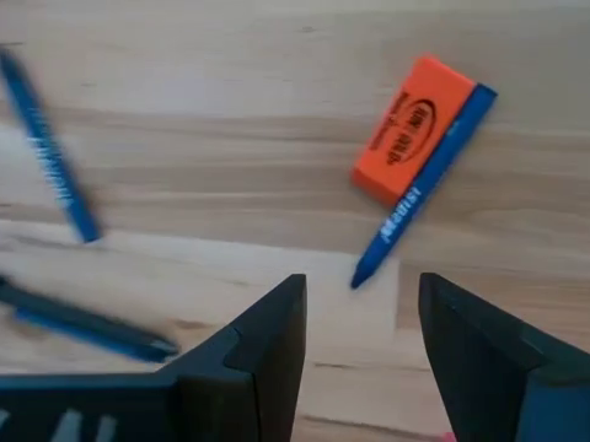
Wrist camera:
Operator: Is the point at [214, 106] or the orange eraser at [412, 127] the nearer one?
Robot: The orange eraser at [412, 127]
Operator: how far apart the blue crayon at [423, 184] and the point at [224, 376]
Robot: 10 cm
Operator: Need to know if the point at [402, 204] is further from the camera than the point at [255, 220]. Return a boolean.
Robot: False
